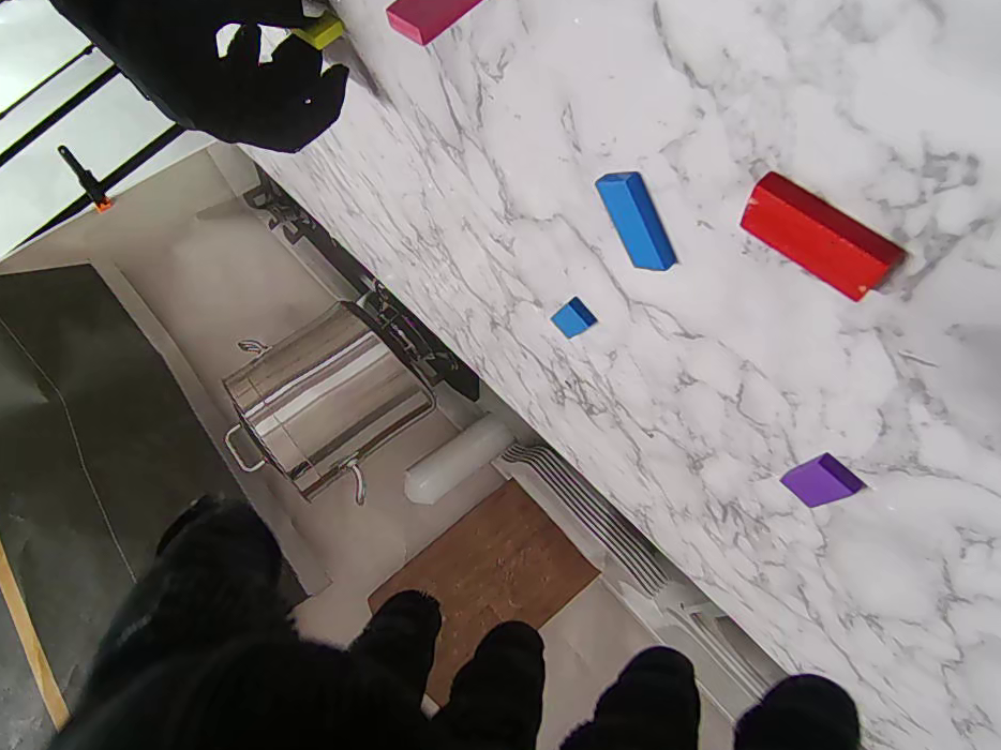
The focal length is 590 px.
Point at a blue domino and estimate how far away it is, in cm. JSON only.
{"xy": [637, 220], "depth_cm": 23.7}
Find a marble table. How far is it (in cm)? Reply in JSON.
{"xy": [964, 121], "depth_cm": 12.4}
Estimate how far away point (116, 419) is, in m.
0.914
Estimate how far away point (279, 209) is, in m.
1.056
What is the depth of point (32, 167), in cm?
290.6
